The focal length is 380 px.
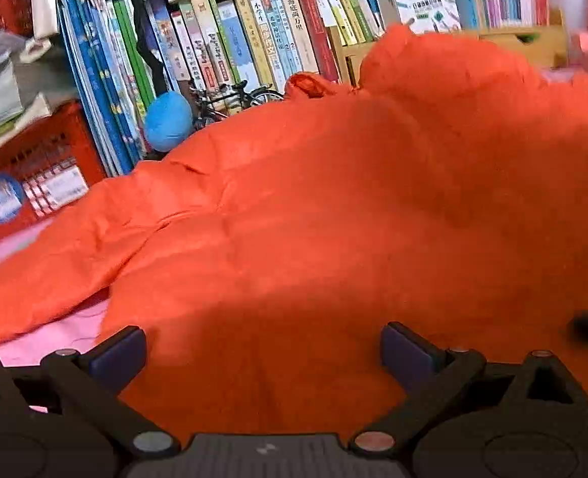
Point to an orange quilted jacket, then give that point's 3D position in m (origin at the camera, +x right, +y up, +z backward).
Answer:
(368, 195), at (0.046, 0.027, -0.231)

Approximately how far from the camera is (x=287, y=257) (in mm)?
198

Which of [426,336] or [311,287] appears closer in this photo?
[426,336]

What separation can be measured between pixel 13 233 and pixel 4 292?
311 mm

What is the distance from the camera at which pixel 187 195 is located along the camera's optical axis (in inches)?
11.68

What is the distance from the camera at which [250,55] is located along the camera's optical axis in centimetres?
50.4

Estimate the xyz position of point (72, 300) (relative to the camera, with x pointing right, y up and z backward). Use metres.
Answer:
(-0.146, -0.041, -0.218)

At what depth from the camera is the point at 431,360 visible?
100 mm

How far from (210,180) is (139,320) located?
0.520 ft

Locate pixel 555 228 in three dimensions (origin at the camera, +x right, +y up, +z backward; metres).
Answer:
(0.139, 0.005, -0.164)

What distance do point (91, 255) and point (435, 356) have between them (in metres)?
0.23

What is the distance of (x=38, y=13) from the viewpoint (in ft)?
1.11

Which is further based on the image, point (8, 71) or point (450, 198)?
point (8, 71)

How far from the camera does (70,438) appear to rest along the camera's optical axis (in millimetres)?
52

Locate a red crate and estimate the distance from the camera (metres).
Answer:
(13, 186), 0.431 metres

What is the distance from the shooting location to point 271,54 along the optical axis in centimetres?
50.2

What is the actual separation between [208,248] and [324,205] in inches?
2.96

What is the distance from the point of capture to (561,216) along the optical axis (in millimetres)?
171

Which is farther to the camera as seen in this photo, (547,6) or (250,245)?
(547,6)
